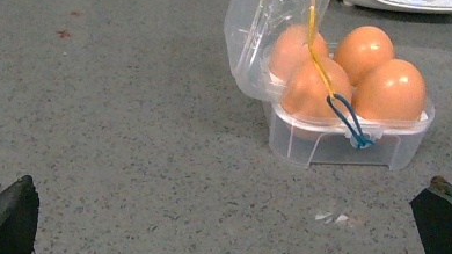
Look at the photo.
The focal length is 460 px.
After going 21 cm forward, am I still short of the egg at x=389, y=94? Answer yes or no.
No.
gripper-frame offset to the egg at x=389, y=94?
Right 10.9 cm / down 6.2 cm / forward 15.2 cm.
